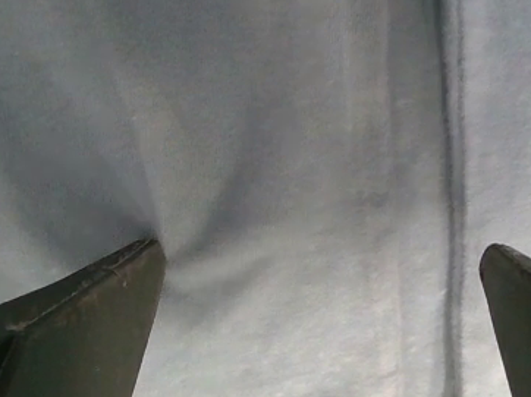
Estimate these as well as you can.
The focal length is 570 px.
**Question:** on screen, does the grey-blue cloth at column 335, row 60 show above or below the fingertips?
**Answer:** Above

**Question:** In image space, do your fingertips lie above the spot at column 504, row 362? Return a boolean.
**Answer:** True

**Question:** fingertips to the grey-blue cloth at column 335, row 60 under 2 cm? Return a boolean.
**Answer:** False

